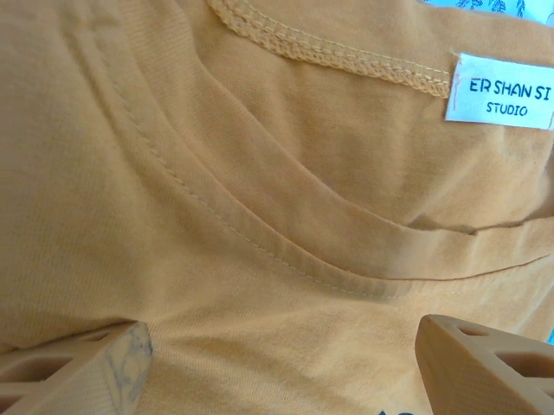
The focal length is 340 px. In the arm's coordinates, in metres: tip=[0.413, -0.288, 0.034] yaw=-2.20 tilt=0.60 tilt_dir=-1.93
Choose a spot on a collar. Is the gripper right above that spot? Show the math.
Collar: pixel (286, 251)
Where the gripper would land: (256, 311)
Offset right in the picture ≈ 0.011 m
Offset up in the picture ≈ 0.018 m
Picture right, in the arm's axes = (cos(yaw), sin(yaw)) = (cos(-2.20), sin(-2.20)) = (-0.589, -0.808)
Picture up, in the arm's axes = (-sin(yaw), cos(yaw)) = (0.808, -0.589)
Move = offset right × picture right + offset up × picture up = 0.011 × (-0.589, -0.808) + 0.018 × (0.808, -0.589) = (0.008, -0.019) m
New position = tip + move = (0.413, -0.288) + (0.008, -0.019) = (0.421, -0.307) m
Distance to move = √(0.008² + (-0.019)²) = 0.021 m
Lined up (within 0.02 m)? 0.021 ≥ 0.02, so no
